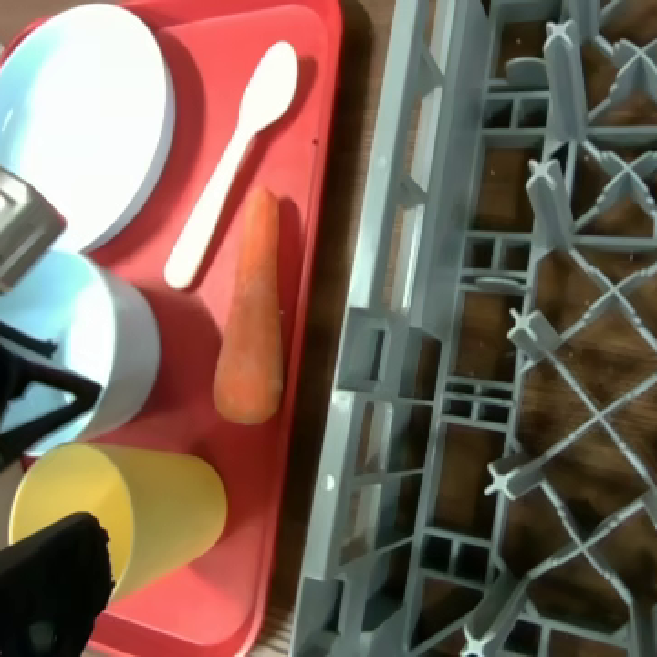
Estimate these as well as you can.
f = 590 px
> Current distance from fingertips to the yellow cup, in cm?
20.7cm, roughly.
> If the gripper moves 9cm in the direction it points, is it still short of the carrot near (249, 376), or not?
Yes.
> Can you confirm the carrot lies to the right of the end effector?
No.
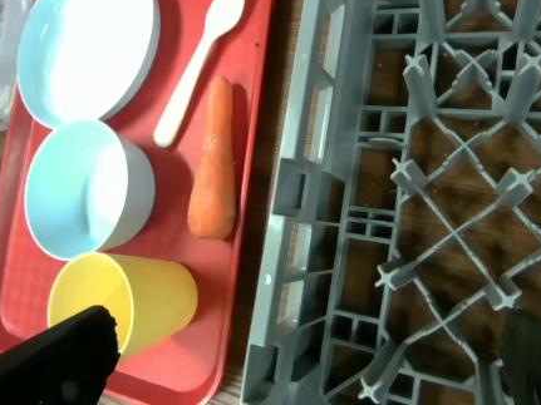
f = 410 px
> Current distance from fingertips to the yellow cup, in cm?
20.5cm, roughly.
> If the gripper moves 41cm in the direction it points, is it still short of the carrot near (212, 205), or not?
No.
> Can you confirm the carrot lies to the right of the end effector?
No.
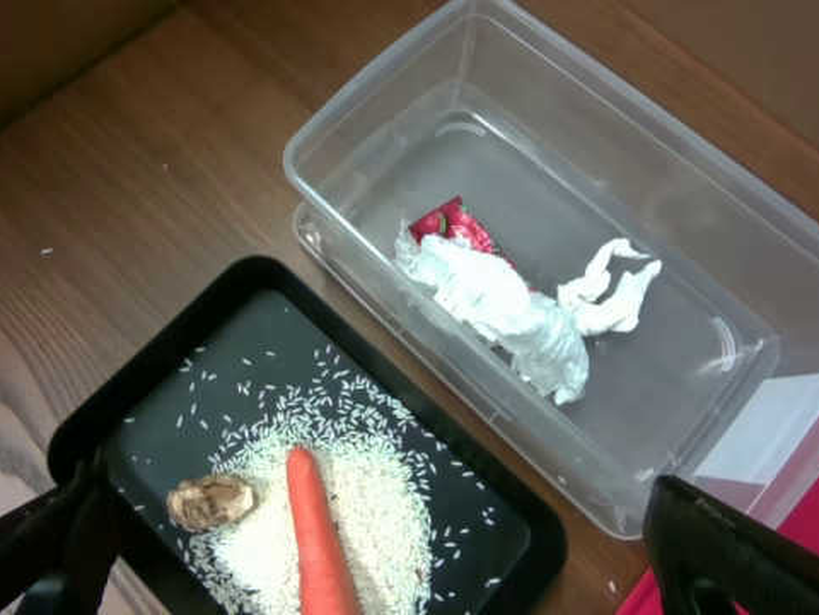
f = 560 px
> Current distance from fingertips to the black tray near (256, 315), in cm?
31.0cm, roughly.
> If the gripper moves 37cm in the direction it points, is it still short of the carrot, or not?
No.
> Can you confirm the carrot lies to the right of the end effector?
No.
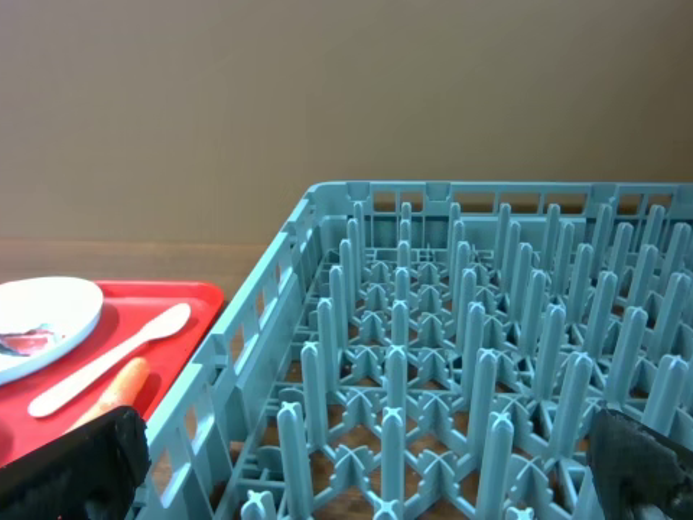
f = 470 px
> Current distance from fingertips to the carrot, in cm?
33.3cm, roughly.
